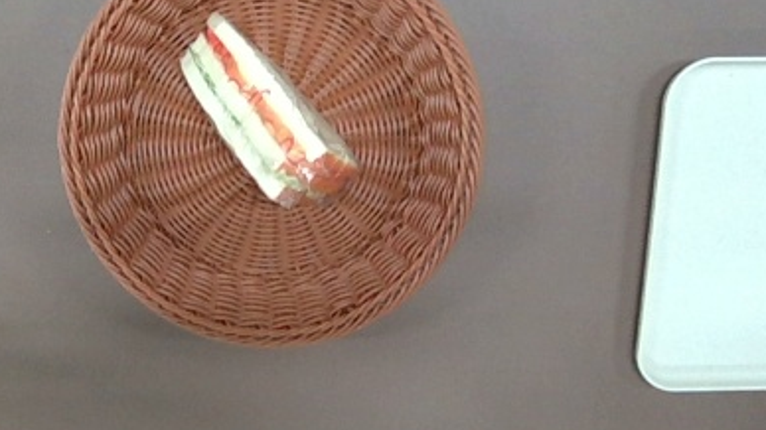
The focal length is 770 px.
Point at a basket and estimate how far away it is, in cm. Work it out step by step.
Position in the image: (137, 231)
Edges: (60, 134), (482, 134)
Size in pixels = 482 - 60 = 422 px
Real size ~ 29.0 cm
Distance = focal length * real size / size in pixels = 770 * 29.0 / 422 = 52.9 cm
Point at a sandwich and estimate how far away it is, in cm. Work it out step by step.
Position in the image: (267, 109)
Edges: (226, 145), (293, 87)
Size in pixels = sqrt((293 - 226)**2 + (145 - 87)**2) = 89 px
Real size ~ 5.5 cm
Distance = focal length * real size / size in pixels = 770 * 5.5 / 89 = 47.6 cm
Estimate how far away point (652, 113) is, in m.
0.573
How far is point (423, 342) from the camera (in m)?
0.622
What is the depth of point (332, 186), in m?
0.484
